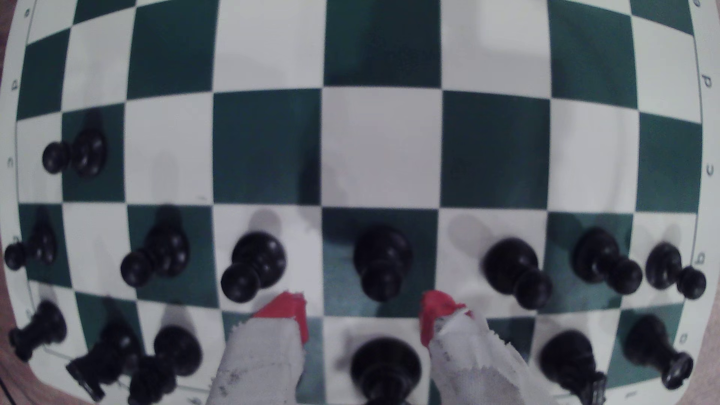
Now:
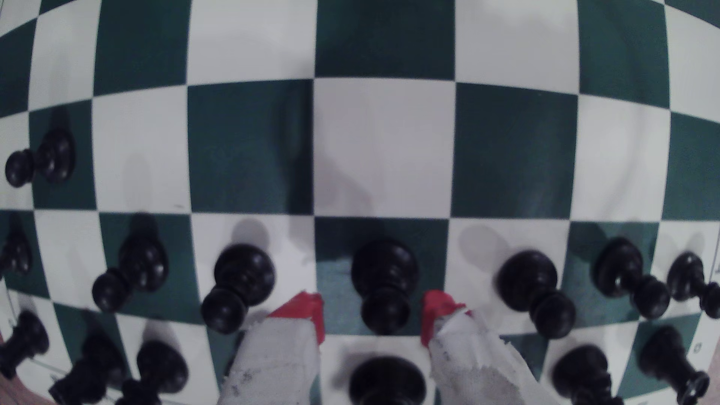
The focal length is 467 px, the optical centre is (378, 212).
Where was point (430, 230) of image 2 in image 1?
[422, 219]
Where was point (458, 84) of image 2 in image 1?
[444, 92]
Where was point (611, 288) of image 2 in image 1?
[590, 274]
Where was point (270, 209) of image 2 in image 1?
[283, 201]
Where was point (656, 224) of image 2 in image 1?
[630, 215]
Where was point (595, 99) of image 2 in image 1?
[566, 102]
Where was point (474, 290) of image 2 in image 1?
[463, 274]
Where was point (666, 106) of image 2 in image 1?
[634, 107]
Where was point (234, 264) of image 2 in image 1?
[251, 246]
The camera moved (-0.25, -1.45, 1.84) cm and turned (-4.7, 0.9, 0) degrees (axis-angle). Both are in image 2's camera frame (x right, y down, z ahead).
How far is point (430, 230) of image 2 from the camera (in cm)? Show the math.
Same point in image 1: (422, 219)
Lens distortion: small
Without the rotation = (422, 219) rotated by (4.7, -0.9, 0) degrees = (415, 181)
Disparity in y = 181 - 230 = -49 px
Pixels from centre = 181 - 212 = -31 px
Depth = (focal length * move down - pixels from centre * move ahead) / disparity = (467 * (-1.45) - (-31) * 1.84) / (-49) = (-677.15 - (-57.04)) / (-49) = -620.11 / (-49) = 12.7 cm
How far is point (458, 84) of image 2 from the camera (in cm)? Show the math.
Same point in image 1: (444, 92)
Lens distortion: small
Without the rotation = (444, 92) rotated by (4.7, -0.9, 0) degrees = (438, 50)
Disparity in y = 50 - 84 = -34 px
Pixels from centre = 50 - 212 = -162 px
Depth = (focal length * move down - pixels from centre * move ahead) / disparity = (467 * (-1.45) - (-162) * 1.84) / (-34) = (-677.15 - (-298.08)) / (-34) = -379.07 / (-34) = 11.1 cm
